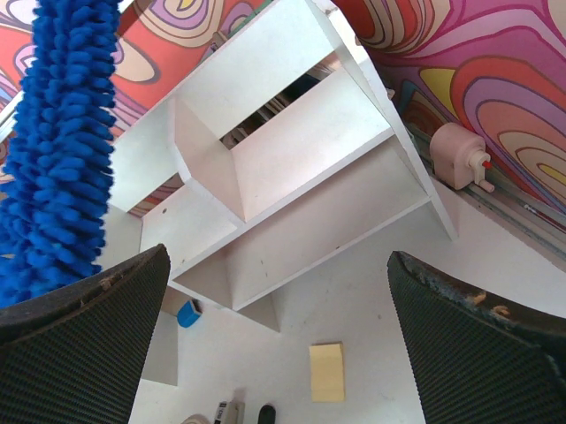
I'd like to know the distance between the small yellow paper located at (x=327, y=357) and the long blue fluffy microfiber duster located at (x=54, y=208). In metres, please. Digits only. 0.421
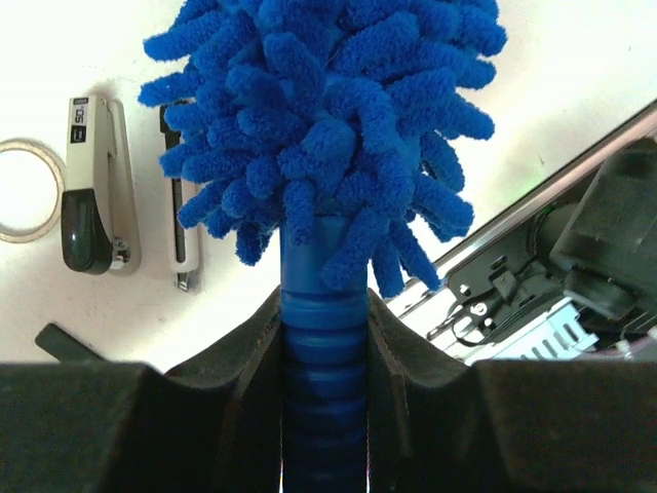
I'd like to know the distance between the stapler located at (x=101, y=243) and the long blue fluffy microfiber duster located at (x=324, y=110). In metres, please. Digits only. 0.285
